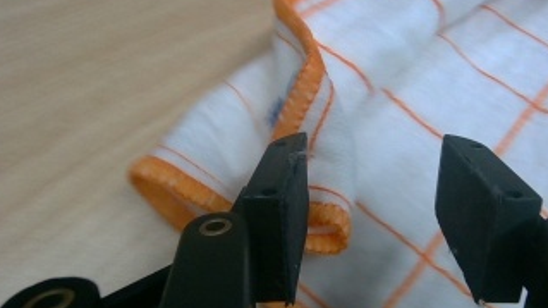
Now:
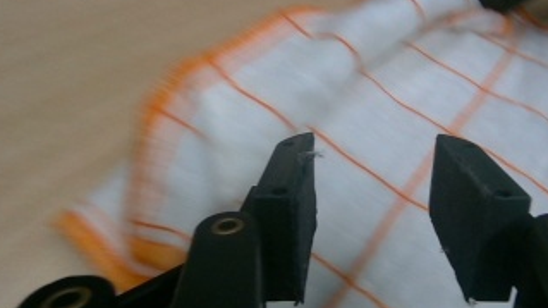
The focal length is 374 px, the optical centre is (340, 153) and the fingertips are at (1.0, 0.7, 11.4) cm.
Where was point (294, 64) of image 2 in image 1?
[375, 17]
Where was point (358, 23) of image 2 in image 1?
out of view
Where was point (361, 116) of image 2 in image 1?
[439, 81]
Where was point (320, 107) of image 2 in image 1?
[400, 68]
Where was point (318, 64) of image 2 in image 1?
[402, 18]
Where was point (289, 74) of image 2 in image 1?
[371, 28]
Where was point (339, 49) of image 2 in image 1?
[425, 3]
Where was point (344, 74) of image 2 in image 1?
[428, 32]
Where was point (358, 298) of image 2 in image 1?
[435, 277]
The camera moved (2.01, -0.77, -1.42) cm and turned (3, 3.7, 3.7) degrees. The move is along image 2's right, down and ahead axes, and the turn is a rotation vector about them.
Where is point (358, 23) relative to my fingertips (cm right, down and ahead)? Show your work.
Same point in image 1: out of view, so can't triangulate
Estimated depth ≈ 18.9 cm
Right of the camera = (x − centre x) × depth / focal length = (358 − 340) × 18.9 / 374 = 0.9 cm
Down from the camera = (y − centre y) × depth / focal length = (23 − 153) × 18.9 / 374 = -6.6 cm
Offset = (right, down, depth) − fingertips = (0.9, -6.6, 18.9) − (1.0, 0.7, 11.4) = (-0.1, -7.3, 7.5) cm
Between the fingers? no
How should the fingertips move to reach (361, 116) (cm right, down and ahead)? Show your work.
Same point in image 1: (439, 81)
Lens distortion: small
Without the rotation = (439, 81) rotated by (-3, -3.7, -3.7) degrees = (409, 97)
Shift in x = 409 − 361 = 48 px
Pixels from centre = 409 − 340 = 69 px
Depth = (focal length × move right − pixels from centre × move ahead) / shift = (374 × 2.01 − 69 × (-1.42)) / 48 = (751.74 − (-97.98)) / 48 = 849.72 / 48 = 17.7 cm
Right of the camera = (x − centre x) × depth / focal length = (361 − 340) × 17.7 / 374 = 1.0 cm
Down from the camera = (y − centre y) × depth / focal length = (116 − 153) × 17.7 / 374 = -1.8 cm
Offset = (right, down, depth) − fingertips = (1.0, -1.8, 17.7) − (1.0, 0.7, 11.4) = (0.0, -2.5, 6.3) cm
Between the fingers? no
